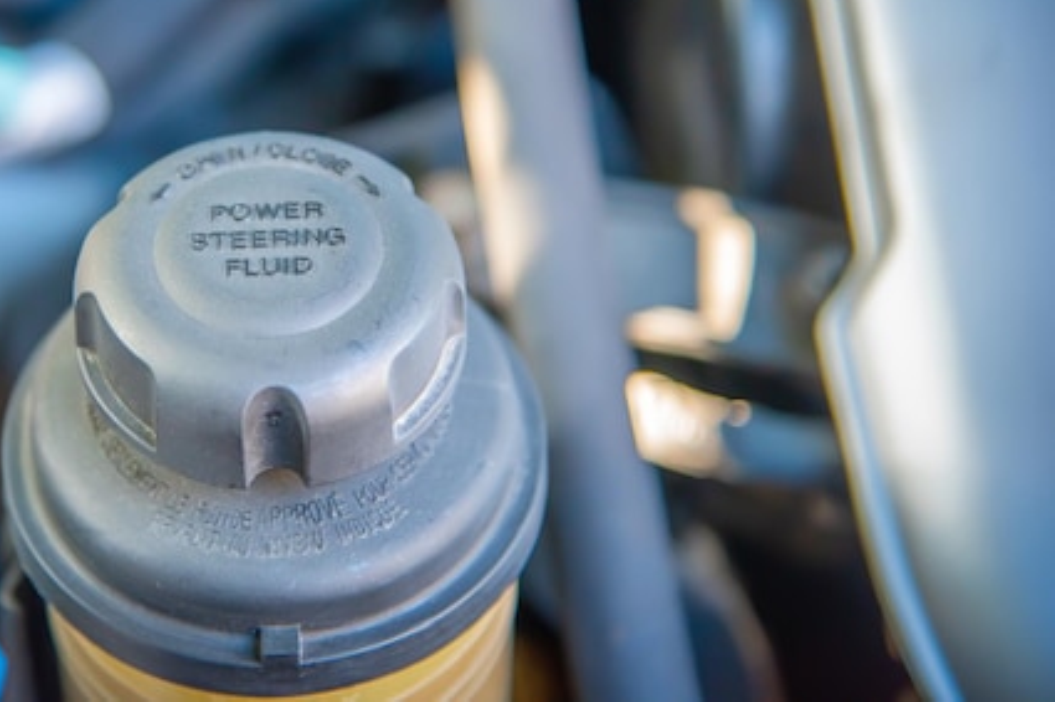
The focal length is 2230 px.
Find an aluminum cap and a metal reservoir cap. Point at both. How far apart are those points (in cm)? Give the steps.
Aluminum cap: pixel (269, 308), depth ≈ 29.3 cm
Metal reservoir cap: pixel (271, 427), depth ≈ 29.0 cm
Difference in the image plane ≈ 1.5 cm
Depth difference = 29.3 − 29.0 = 0.3 cm
Distance = √(difference in the image plane² + depth difference²) = √(1.5² + 0.3²) = 1.5 cm
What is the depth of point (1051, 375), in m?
0.355
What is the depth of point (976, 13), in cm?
38.1
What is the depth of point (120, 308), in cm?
29.4
